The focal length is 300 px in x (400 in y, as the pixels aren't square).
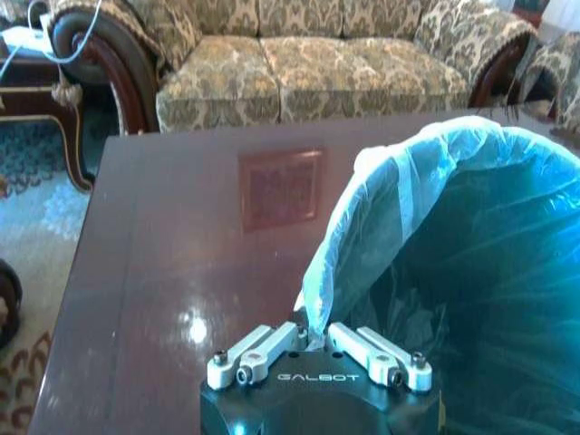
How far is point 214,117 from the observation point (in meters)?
1.25

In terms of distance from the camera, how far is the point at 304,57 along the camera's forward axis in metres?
1.48

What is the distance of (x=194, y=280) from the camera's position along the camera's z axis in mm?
548

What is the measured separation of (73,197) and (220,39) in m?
0.93

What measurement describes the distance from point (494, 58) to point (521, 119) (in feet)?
1.64

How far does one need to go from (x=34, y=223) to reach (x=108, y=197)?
0.94 metres

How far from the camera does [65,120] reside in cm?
124.0

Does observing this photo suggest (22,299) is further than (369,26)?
No

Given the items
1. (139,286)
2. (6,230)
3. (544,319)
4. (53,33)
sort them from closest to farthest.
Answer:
(544,319)
(139,286)
(53,33)
(6,230)

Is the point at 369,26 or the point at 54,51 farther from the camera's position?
the point at 369,26

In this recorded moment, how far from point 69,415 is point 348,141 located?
2.714 feet

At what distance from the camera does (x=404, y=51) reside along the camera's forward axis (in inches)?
67.14

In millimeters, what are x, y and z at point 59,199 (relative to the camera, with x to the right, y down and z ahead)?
(-1104, -70, 1374)

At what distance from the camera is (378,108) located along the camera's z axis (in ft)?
4.68

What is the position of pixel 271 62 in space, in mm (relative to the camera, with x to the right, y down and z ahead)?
(-110, -574, 1436)

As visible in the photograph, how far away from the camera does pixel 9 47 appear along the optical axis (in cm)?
113.7

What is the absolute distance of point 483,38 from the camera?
1541mm

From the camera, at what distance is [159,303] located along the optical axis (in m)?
0.51

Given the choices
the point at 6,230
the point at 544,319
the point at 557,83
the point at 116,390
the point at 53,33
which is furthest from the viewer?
the point at 557,83

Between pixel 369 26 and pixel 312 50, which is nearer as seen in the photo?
pixel 312 50

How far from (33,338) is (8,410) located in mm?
185

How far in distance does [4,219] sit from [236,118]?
108.1cm

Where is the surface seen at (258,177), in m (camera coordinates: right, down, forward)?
(-0.093, -0.085, 0.782)
